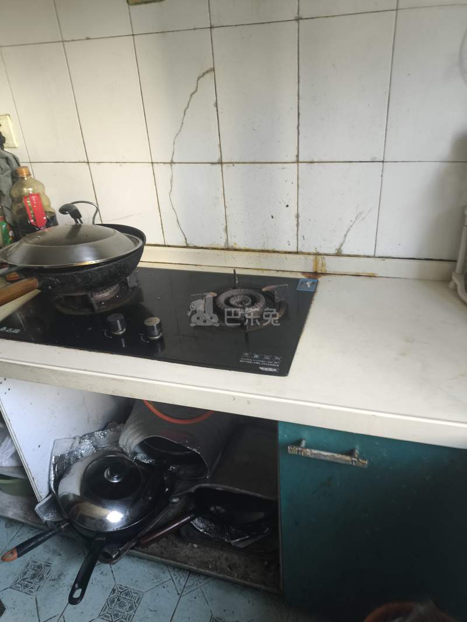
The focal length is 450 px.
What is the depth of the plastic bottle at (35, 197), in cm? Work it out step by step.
Opposite edges: (19, 166), (40, 229)
Actual size ≈ 19.6 cm
Apparent size = √((40 - 19)² + (229 - 166)²) = 66 px
Distance from the camera = focal length · actual size / apparent size = 450 · 19.6 / 66 = 133.6 cm
